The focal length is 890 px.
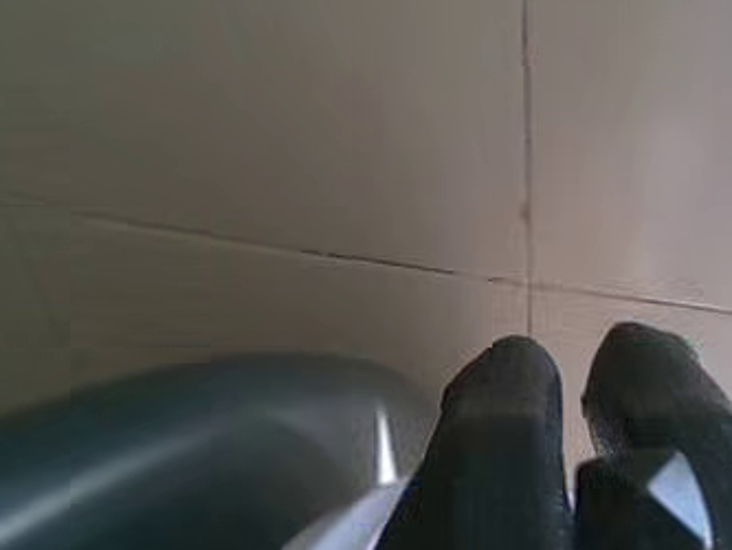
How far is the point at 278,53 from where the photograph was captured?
1.091 feet

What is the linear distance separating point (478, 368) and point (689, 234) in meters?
0.241

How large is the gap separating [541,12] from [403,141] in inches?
3.00

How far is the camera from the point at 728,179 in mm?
285

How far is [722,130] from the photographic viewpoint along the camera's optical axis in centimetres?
27.6

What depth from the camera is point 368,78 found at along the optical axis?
322 millimetres

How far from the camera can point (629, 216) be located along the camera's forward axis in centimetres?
31.0

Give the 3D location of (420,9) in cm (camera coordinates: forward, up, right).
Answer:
(29.7, 8.8, 1.9)

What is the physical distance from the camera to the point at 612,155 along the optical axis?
298mm

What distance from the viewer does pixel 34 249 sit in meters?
0.461

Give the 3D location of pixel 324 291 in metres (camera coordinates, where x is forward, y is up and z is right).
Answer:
(0.402, -0.007, -0.018)

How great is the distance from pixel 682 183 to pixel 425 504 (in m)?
0.253

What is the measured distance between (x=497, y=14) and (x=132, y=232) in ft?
0.702

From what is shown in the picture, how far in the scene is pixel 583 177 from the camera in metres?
0.309

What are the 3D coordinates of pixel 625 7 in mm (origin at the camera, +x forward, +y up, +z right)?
(267, 82, 80)

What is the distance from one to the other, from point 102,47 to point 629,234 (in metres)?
0.215

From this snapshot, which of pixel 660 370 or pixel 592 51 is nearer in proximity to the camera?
pixel 660 370

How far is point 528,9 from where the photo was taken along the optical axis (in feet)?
0.922

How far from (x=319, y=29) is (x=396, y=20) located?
0.030m
